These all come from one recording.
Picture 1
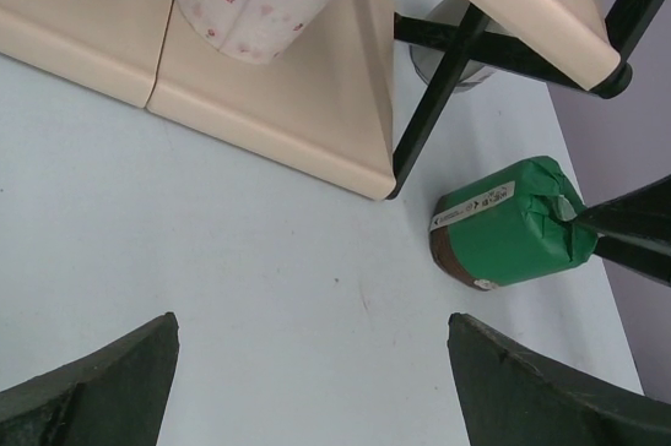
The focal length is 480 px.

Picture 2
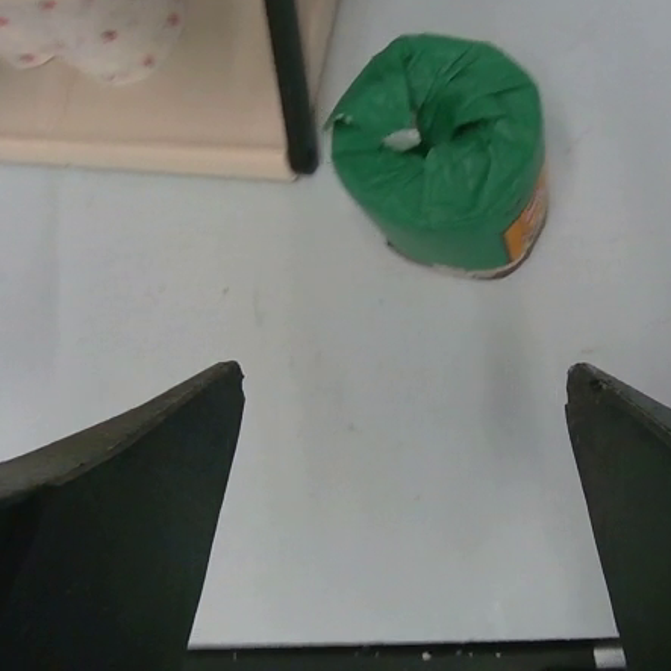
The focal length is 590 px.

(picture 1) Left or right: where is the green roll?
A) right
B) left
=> A) right
